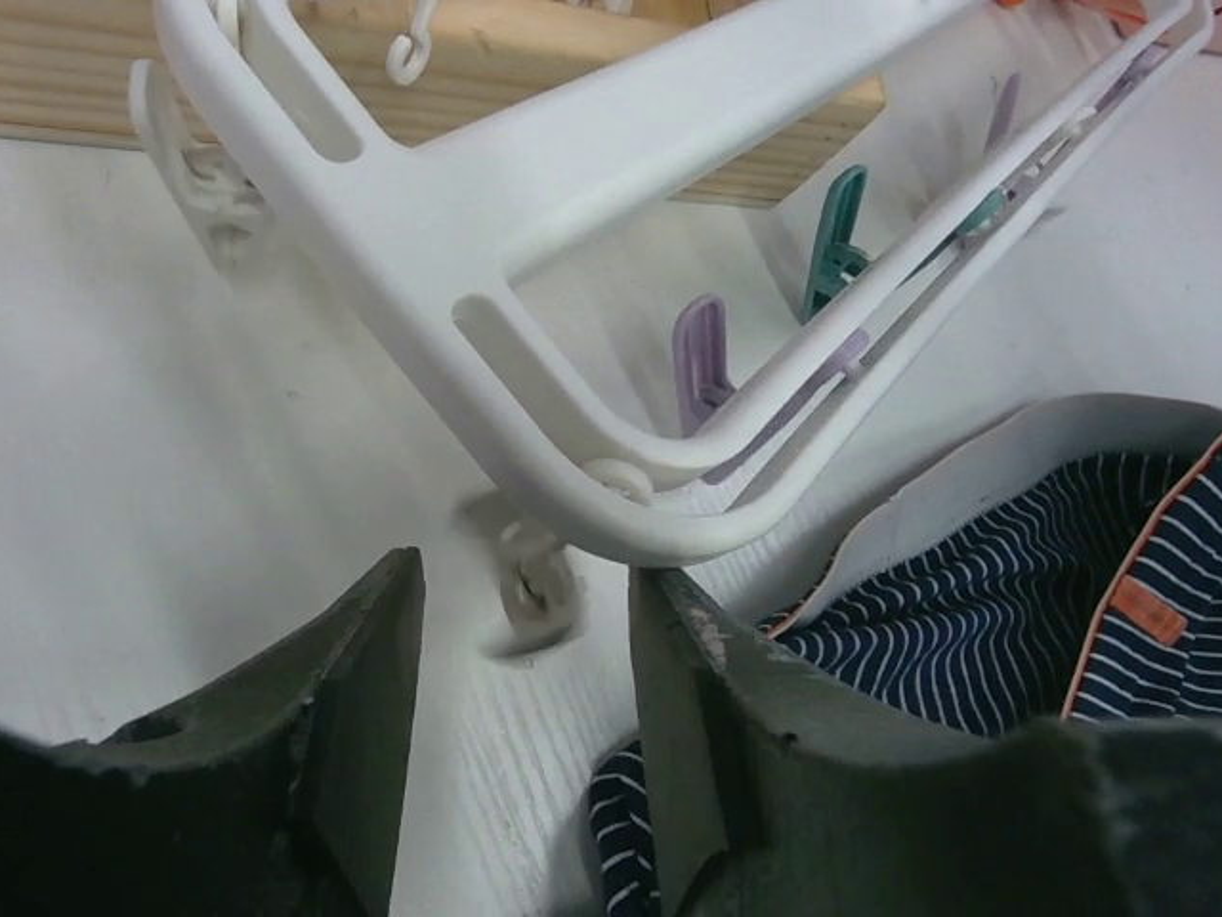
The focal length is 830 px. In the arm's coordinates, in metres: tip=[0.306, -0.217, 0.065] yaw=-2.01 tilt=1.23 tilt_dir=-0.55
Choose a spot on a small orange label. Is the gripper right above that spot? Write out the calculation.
Small orange label: at (1133, 600)
Going straight down, the gripper lands at: (525, 564)
Error right in the image ~ 0.196 m
Error up in the image ~ 0.008 m (as if seen from straight overhead; perspective puts the point's pixel below the landing spot)
Image right, in the arm's axes = (cos(yaw), sin(yaw)) = (cos(-2.01), sin(-2.01)) = (-0.425, -0.905)
Image up, in the arm's axes = (-sin(yaw), cos(yaw)) = (0.905, -0.425)
Move = error right * image right + error up * image up = 0.196 * (-0.425, -0.905) + 0.008 * (0.905, -0.425) = (-0.076, -0.181) m
Target = tip + move = (0.306, -0.217) + (-0.076, -0.181) = (0.230, -0.398) m
Distance to move = sqrt((-0.076)**2 + (-0.181)**2) = 0.196 m
Lined up (within 0.02 m)? 0.196 >= 0.02, so no
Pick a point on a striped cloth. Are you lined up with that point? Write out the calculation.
Striped cloth: at (997, 635)
Going straight down, the gripper lands at: (525, 564)
Error right in the image ~ 0.161 m
Error up in the image ~ -0.001 m
Image right, in the arm's axes = (cos(yaw), sin(yaw)) = (cos(-2.01), sin(-2.01)) = (-0.425, -0.905)
Image up, in the arm's axes = (-sin(yaw), cos(yaw)) = (0.905, -0.425)
Move = error right * image right + error up * image up = 0.161 * (-0.425, -0.905) + (-0.001) * (0.905, -0.425) = (-0.069, -0.145) m
Target = tip + move = (0.306, -0.217) + (-0.069, -0.145) = (0.237, -0.362) m
Distance to move = sqrt((-0.069)**2 + (-0.145)**2) = 0.161 m
Lined up (within 0.02 m)? 0.161 >= 0.02, so no
